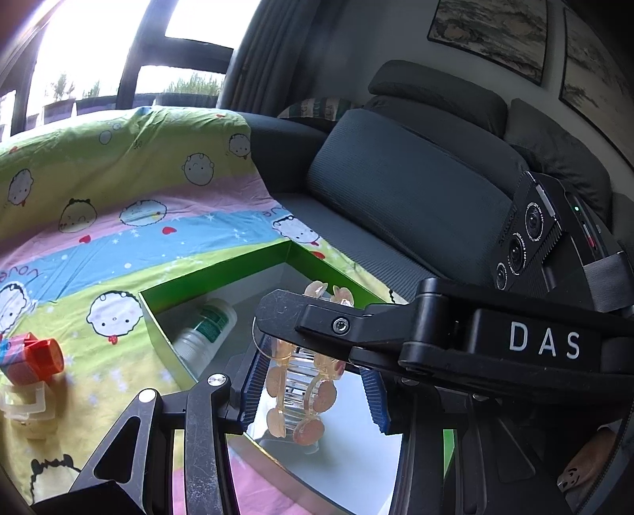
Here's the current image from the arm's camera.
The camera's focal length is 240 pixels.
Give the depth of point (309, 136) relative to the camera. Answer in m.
Roughly 0.758 meters from the viewpoint.

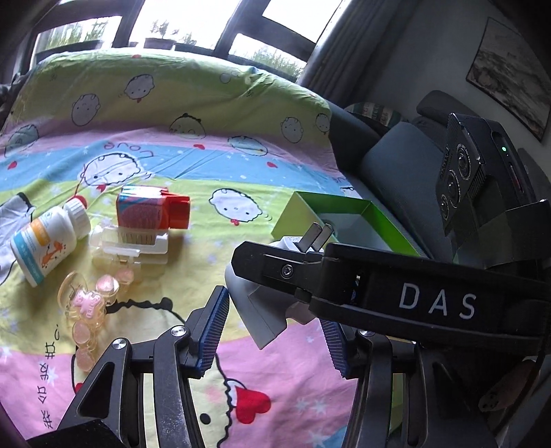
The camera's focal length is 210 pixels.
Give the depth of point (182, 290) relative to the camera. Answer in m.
Roughly 0.186 meters from the viewpoint.

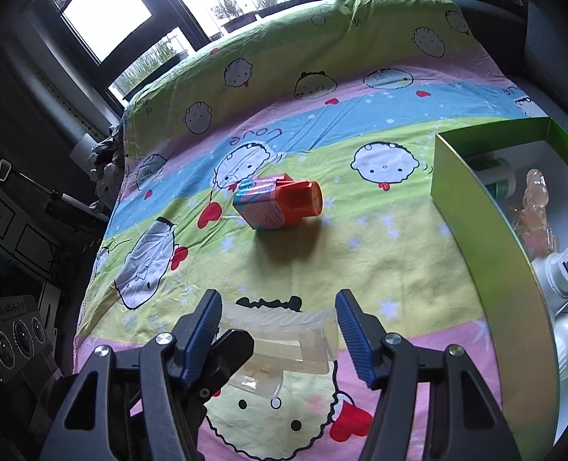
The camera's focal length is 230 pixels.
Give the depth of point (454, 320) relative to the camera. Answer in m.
Roughly 0.126 meters from the viewpoint.

